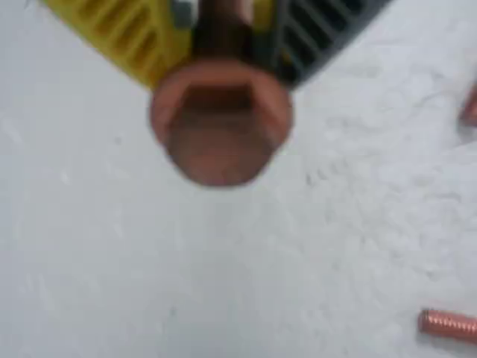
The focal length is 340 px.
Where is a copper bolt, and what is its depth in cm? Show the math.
Position in the image: (448, 324)
Endpoints: (446, 337), (451, 312)
Span in pixels = √((451 - 446)² + (337 - 312)²) = 25 px
Actual span ≈ 1.7 cm
Depth = focal length × actual span / span in pixels = 340 × 1.7 / 25 = 23.1 cm
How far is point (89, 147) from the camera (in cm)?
25.9
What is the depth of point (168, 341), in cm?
24.4
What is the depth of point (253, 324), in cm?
24.3
